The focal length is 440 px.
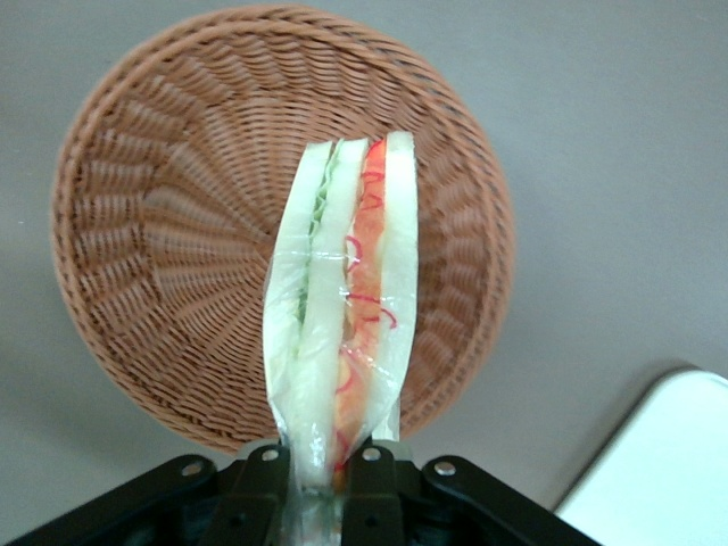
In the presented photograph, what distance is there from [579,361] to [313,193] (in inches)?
10.68

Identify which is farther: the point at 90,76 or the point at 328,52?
the point at 90,76

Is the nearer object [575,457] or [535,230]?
[535,230]

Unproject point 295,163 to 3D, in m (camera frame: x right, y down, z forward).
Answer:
(-0.049, -0.079, 0.302)

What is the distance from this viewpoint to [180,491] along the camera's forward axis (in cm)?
10.1

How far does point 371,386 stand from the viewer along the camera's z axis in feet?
0.448

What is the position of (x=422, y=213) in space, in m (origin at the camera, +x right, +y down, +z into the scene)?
(0.038, -0.046, 0.306)

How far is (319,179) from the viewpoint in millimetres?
181

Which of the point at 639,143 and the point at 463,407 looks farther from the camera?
the point at 463,407

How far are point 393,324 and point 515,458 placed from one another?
0.288 meters

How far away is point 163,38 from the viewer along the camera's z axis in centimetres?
24.4

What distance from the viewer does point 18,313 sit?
13.97 inches

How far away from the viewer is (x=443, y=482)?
0.103 metres

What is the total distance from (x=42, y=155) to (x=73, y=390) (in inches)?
7.58

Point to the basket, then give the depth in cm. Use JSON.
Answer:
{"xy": [148, 263], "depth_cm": 32.7}

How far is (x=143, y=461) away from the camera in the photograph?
387mm

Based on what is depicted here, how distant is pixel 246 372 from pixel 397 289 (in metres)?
0.231

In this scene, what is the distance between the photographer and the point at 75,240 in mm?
284
